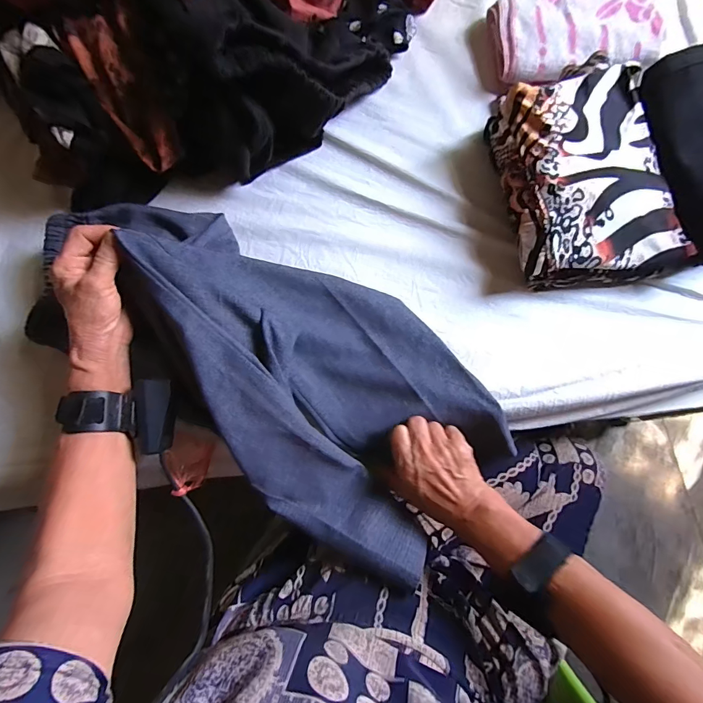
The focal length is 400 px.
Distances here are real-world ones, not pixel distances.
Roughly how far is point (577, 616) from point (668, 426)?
2.916 feet

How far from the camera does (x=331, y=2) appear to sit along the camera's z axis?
1.940ft

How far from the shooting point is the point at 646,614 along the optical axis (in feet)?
1.035

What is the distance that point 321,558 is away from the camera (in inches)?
16.99

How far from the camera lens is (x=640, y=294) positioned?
0.479m

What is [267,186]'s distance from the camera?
534mm

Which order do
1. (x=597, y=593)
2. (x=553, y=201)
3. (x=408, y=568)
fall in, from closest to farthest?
(x=597, y=593) → (x=408, y=568) → (x=553, y=201)

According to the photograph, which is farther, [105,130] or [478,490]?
[105,130]

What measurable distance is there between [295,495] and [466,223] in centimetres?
37.7

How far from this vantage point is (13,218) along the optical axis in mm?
544

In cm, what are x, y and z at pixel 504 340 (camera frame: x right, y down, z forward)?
(17.8, -1.3, 47.1)

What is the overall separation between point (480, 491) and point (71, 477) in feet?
1.229

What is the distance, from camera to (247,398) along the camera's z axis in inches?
15.03

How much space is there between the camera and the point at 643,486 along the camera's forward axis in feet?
3.120

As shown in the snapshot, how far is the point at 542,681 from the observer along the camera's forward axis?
1.424 feet

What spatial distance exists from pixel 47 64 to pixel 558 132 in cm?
53.9

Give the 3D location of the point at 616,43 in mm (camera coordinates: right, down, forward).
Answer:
(337, -391, 512)

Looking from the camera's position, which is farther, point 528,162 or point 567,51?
point 567,51

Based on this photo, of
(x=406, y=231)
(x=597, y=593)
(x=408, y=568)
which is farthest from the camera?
(x=406, y=231)

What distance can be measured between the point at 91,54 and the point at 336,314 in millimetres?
379

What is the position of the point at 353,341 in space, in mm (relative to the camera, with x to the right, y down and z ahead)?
(2, -11, 459)

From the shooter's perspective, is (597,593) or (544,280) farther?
(544,280)

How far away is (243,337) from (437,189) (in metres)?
0.313
